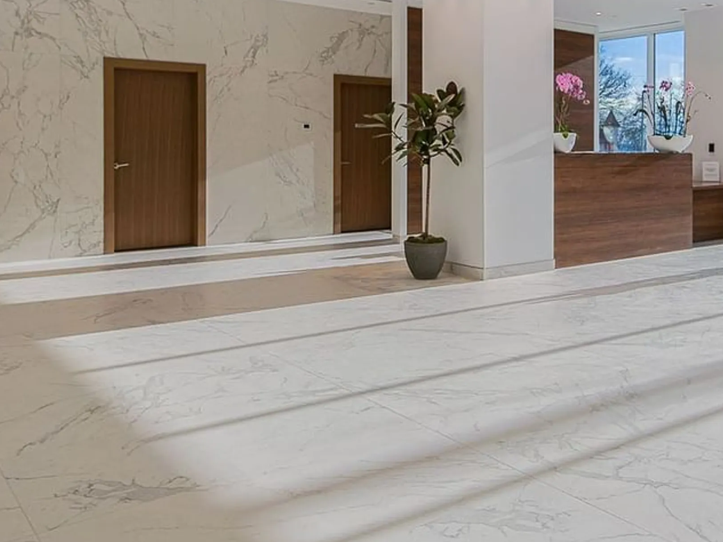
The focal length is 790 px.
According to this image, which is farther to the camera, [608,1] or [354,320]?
[608,1]

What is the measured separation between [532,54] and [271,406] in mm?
4413

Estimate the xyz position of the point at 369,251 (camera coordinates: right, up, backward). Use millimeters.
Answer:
(138, 245, -8854)

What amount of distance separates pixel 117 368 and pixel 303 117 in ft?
19.4

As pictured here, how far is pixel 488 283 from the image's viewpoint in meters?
6.60

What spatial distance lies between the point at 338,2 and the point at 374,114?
2.21 meters

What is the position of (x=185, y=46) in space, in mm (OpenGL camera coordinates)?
(-1914, 2519, -8937)

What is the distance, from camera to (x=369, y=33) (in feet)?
33.3

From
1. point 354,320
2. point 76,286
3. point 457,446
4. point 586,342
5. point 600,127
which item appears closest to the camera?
point 457,446

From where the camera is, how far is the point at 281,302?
6.07 meters

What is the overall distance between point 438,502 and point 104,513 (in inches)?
41.0

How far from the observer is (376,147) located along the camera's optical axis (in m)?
10.4

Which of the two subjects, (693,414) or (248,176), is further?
(248,176)

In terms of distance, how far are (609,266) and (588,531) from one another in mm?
5337

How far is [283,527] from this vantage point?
257cm

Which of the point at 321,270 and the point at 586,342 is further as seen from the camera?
the point at 321,270

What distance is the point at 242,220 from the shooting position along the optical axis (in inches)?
379

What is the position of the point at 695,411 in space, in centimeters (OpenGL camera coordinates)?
(144, -60, -335)

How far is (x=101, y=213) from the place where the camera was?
348 inches

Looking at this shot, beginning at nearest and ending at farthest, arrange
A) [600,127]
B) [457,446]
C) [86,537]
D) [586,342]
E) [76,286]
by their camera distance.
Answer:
[86,537], [457,446], [586,342], [76,286], [600,127]

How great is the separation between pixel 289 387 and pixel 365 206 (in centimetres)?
675

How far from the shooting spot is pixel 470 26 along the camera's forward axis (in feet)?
21.7

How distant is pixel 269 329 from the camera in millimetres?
5182
